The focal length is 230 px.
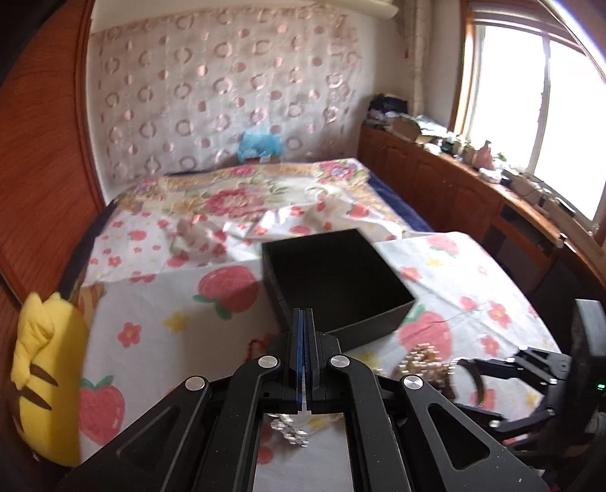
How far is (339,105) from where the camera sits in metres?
1.73

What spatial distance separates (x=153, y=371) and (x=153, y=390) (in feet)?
0.07

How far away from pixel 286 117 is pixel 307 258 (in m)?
1.88

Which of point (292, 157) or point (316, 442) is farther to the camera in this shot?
point (292, 157)

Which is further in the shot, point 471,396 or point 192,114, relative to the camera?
point 192,114

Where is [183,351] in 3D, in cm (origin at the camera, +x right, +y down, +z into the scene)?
(-12.4, 9.6, 20.4)

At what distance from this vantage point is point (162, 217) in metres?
0.84

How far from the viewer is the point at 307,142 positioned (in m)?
1.90

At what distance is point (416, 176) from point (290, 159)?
43.05 inches

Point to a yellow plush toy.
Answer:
(46,379)

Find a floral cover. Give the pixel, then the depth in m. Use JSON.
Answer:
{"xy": [246, 197], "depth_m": 1.033}

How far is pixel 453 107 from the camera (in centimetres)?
130.4

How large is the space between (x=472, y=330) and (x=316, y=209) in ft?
2.50

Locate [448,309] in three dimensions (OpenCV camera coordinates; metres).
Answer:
(0.198, 0.071, 0.267)

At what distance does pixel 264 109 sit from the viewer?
1646mm

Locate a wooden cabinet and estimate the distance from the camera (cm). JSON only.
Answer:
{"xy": [474, 189], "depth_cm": 106.0}

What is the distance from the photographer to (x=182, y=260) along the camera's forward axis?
0.62 metres

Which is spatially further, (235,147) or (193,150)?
(235,147)

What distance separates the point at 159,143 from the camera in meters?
1.48

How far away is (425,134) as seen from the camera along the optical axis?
1.34m
